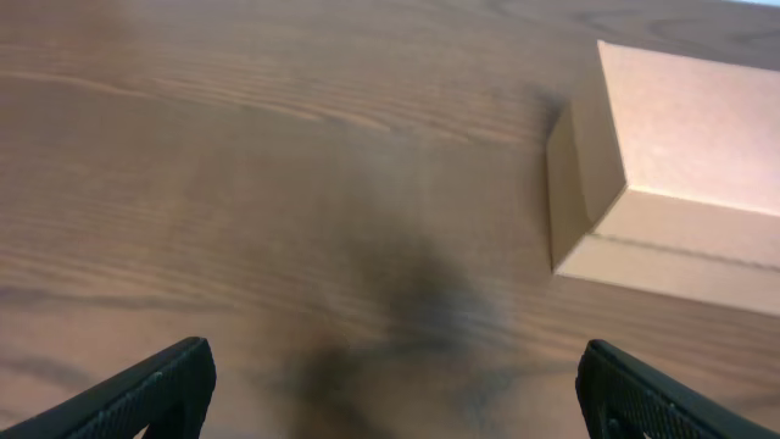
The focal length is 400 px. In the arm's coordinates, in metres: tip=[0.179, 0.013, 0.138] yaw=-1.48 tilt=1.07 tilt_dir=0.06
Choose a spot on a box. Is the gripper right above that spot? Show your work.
Box: pixel (664, 142)
Spot straight below the gripper: (373, 435)
Gap right in the picture: about 0.149 m
Gap up in the picture: about 0.130 m
Picture right, in the arm's axes = (cos(yaw), sin(yaw)) = (cos(-1.48), sin(-1.48)) = (0.091, -0.996)
Picture up, in the arm's axes = (-sin(yaw), cos(yaw)) = (0.996, 0.091)
Move = gap right * picture right + gap up * picture up = 0.149 * (0.091, -0.996) + 0.130 * (0.996, 0.091) = (0.143, -0.137) m
New position = tip + move = (0.179, 0.013) + (0.143, -0.137) = (0.322, -0.124) m
Distance to move = sqrt(0.143^2 + (-0.137)^2) = 0.198 m
Lined up (within 0.02 m)? 0.198 >= 0.02, so no
